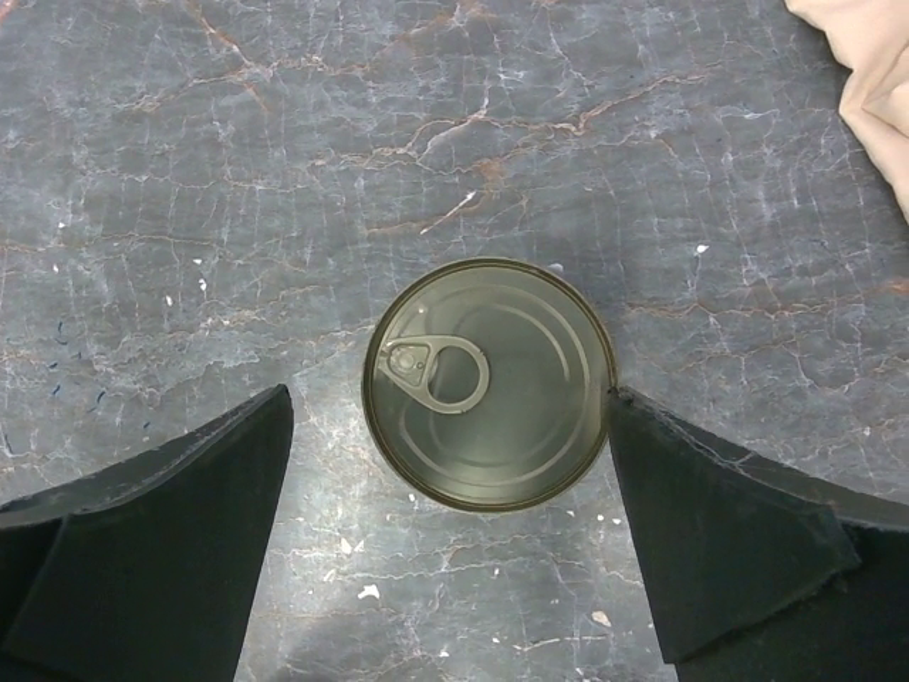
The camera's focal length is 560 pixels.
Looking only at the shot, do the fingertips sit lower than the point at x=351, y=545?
no
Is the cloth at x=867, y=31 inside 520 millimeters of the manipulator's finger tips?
yes
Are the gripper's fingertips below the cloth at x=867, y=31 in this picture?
yes
